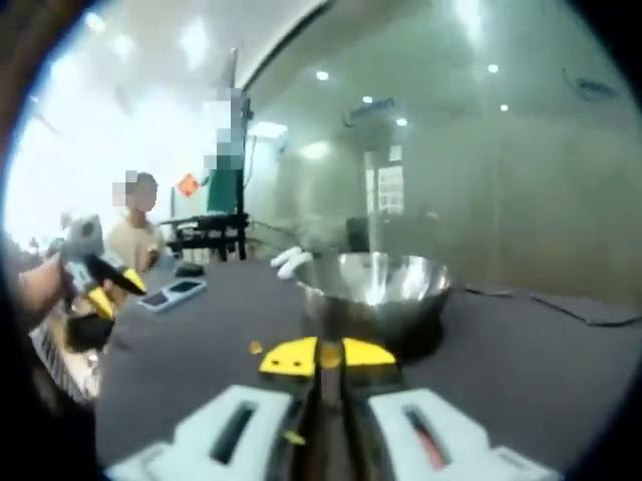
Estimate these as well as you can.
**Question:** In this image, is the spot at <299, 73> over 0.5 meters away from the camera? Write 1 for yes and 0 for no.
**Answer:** 1

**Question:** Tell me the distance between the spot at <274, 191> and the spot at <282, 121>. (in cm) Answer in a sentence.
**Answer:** Going straight from the spot at <274, 191> to the spot at <282, 121> covers 43.6 centimeters.

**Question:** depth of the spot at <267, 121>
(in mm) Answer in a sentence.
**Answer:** The spot at <267, 121> has a depth from the camera of 1245 millimeters.

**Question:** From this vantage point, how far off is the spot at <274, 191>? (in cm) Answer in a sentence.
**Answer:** The spot at <274, 191> is at a depth of 121.9 centimeters.

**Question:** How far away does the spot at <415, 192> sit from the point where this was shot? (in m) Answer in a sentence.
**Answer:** The spot at <415, 192> is at a depth of 0.551 meters.

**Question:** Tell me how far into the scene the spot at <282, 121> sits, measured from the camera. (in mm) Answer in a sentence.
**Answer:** In camera coordinates, the spot at <282, 121> has a depth of 1079 millimeters.

